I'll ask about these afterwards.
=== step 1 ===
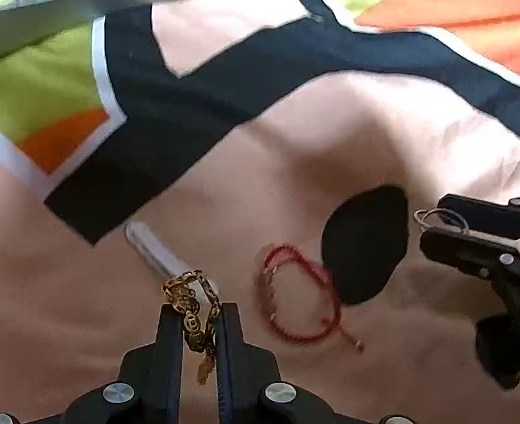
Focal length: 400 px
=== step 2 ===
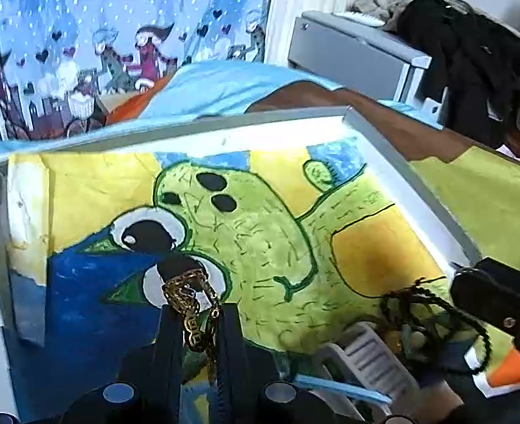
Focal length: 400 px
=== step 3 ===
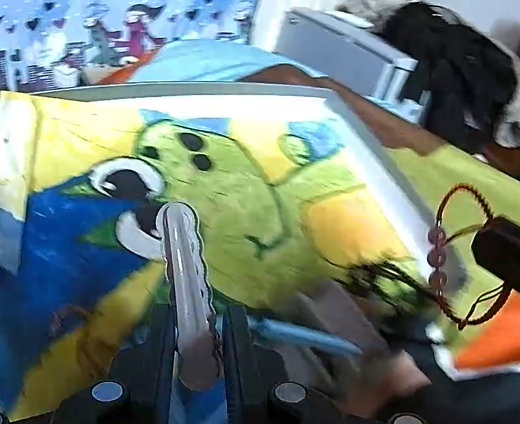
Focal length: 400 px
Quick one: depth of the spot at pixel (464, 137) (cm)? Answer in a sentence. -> The camera is separated from the spot at pixel (464, 137) by 83.9 cm.
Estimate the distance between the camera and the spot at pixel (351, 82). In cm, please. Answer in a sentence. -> The scene depth at the spot at pixel (351, 82) is 82.5 cm.
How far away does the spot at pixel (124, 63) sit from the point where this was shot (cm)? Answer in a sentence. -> The spot at pixel (124, 63) has a depth from the camera of 78.9 cm.
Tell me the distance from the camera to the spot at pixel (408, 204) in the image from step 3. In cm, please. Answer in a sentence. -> The spot at pixel (408, 204) in the image from step 3 has a depth from the camera of 36.8 cm.
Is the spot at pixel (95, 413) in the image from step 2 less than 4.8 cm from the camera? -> No.
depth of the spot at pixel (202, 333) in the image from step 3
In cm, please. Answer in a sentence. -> Measured from the camera, the spot at pixel (202, 333) in the image from step 3 is 10.7 cm away.
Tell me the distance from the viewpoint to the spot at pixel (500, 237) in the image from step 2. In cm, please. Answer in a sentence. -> The depth of the spot at pixel (500, 237) in the image from step 2 is 37.9 cm.
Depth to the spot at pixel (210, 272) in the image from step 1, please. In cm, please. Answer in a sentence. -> From the lens, the spot at pixel (210, 272) in the image from step 1 is about 20.1 cm away.
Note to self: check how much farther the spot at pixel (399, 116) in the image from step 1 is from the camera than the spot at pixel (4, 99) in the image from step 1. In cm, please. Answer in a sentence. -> Depth-wise, the spot at pixel (399, 116) in the image from step 1 exceeds the spot at pixel (4, 99) in the image from step 1 by 12.5 cm.
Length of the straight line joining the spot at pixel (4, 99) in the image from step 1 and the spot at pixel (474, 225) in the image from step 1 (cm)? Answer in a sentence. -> Going straight from the spot at pixel (4, 99) in the image from step 1 to the spot at pixel (474, 225) in the image from step 1 covers 26.0 cm.
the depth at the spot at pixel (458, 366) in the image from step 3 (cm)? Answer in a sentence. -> In camera coordinates, the spot at pixel (458, 366) in the image from step 3 has a depth of 31.0 cm.
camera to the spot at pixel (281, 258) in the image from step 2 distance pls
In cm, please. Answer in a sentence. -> Relative to the camera, the spot at pixel (281, 258) in the image from step 2 sits at a depth of 28.3 cm.
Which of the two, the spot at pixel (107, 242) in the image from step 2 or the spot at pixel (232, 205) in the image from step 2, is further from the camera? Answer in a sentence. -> For the spot at pixel (107, 242) in the image from step 2 versus the spot at pixel (232, 205) in the image from step 2, the deeper object is the spot at pixel (232, 205) in the image from step 2.
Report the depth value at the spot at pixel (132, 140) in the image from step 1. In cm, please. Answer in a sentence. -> The spot at pixel (132, 140) in the image from step 1 appears at a camera distance of 19.1 cm.
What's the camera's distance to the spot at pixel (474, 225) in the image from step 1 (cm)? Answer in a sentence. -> The spot at pixel (474, 225) in the image from step 1 lies at roughly 20.3 cm from the camera.
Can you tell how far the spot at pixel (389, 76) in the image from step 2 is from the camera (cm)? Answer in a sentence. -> In camera coordinates, the spot at pixel (389, 76) in the image from step 2 has a depth of 75.2 cm.
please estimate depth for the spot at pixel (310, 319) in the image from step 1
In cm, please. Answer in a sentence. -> Relative to the camera, the spot at pixel (310, 319) in the image from step 1 sits at a depth of 20.2 cm.
